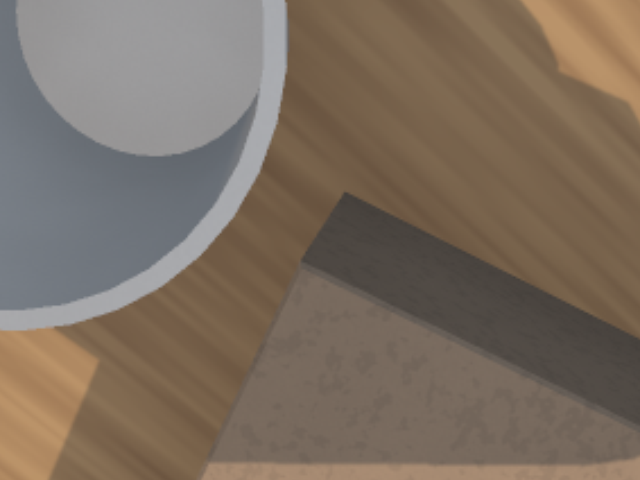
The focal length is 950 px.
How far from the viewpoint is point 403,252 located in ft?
0.602

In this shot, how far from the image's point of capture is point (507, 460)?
149 millimetres

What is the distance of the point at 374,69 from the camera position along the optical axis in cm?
20.7

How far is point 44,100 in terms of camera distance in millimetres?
213
